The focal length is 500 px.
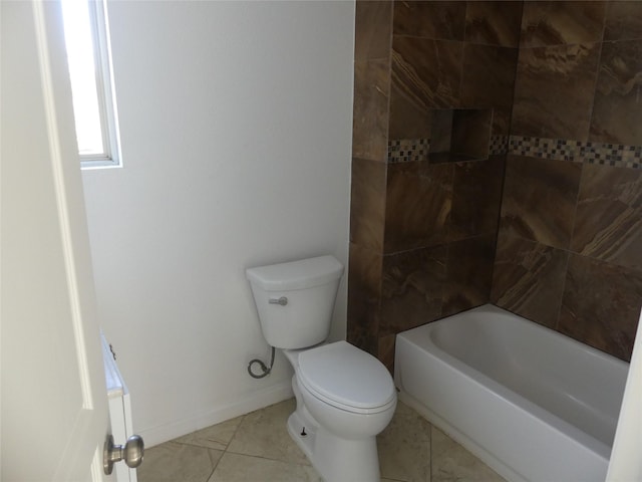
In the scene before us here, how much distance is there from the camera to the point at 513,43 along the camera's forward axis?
2.50 meters

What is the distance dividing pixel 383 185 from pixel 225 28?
3.08ft

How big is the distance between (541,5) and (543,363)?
175cm

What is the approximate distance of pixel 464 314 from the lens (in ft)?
9.02

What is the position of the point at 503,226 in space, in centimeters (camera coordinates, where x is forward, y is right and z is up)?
(277, 100, 8)

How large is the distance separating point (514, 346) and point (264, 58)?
1931 millimetres

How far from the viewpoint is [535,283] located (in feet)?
8.64

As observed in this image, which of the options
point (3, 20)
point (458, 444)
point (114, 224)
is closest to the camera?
point (3, 20)

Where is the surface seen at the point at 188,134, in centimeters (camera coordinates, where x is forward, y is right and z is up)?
(201, -53, 43)

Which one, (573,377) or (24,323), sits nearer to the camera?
(24,323)

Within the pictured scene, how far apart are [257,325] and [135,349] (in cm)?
56

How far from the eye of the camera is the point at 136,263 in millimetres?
2025

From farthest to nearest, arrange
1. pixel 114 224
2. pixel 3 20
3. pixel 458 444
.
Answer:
pixel 458 444 > pixel 114 224 > pixel 3 20

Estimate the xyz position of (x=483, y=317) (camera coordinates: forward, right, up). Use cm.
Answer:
(276, 89, -42)

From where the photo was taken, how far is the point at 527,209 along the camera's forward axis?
2621 millimetres

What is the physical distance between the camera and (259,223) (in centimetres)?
228

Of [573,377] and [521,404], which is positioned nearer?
[521,404]

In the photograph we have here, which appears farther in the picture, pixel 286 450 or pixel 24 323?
pixel 286 450

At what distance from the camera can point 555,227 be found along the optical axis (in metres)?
2.49

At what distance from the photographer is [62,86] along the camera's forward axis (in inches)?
27.9

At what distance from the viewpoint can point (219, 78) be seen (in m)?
2.02

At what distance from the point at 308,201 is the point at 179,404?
43.4 inches

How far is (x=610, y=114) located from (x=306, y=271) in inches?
58.5
